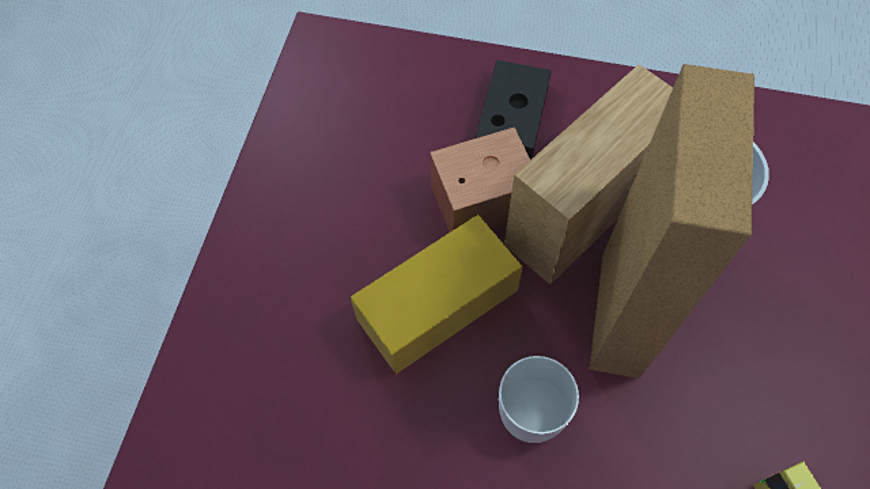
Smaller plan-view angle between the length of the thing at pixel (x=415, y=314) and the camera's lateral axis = 36 deg
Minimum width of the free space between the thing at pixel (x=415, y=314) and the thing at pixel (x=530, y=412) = 59 millimetres
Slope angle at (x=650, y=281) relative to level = 90 deg
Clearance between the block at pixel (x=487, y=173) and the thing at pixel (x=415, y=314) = 6 millimetres
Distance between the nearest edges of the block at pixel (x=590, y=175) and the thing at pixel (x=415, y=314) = 18 millimetres
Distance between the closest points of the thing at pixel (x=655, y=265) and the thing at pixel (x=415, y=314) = 68 millimetres
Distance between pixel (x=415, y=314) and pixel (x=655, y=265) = 213 millimetres
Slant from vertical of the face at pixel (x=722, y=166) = 90 deg
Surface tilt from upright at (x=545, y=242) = 0 deg
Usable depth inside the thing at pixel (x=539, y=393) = 43 millimetres
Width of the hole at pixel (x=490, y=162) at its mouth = 14 millimetres
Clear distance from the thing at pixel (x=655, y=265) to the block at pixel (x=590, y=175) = 14 millimetres
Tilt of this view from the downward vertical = 27 deg
